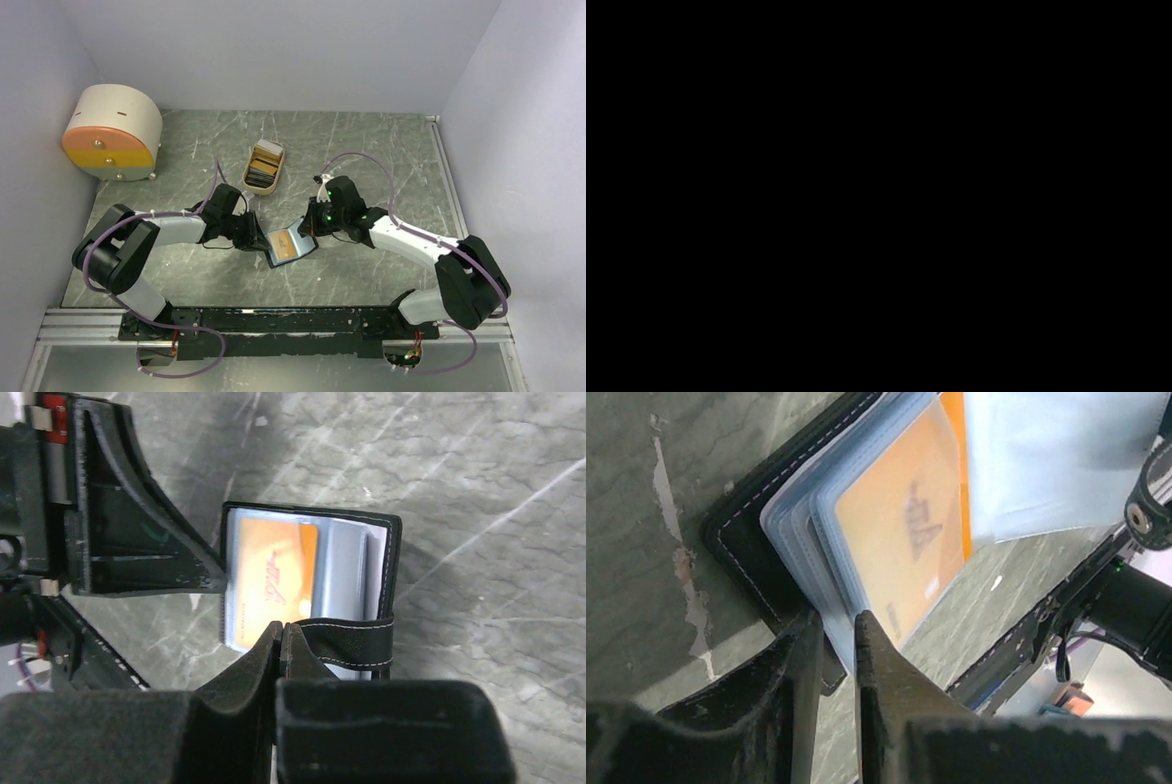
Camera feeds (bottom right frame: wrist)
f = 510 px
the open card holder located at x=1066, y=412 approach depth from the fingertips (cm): 6
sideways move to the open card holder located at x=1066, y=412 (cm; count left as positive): -7
